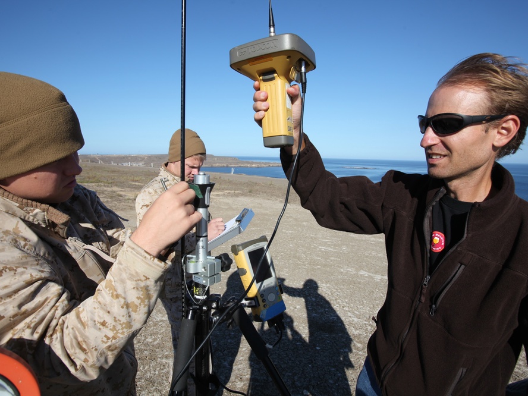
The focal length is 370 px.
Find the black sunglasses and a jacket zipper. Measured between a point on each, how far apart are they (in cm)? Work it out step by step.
Black sunglasses: pixel (453, 121), depth ≈ 74.1 cm
Jacket zipper: pixel (421, 292), depth ≈ 75.8 cm
Gap in the image plane ≈ 34.8 cm
Depth gap = 75.8 − 74.1 = 1.7 cm
Distance = √(gap in the image plane² + depth gap²) = √(34.8² + 1.7²) = 34.8 cm
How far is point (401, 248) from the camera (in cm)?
81.7
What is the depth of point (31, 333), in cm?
52.2
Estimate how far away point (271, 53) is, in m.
0.71
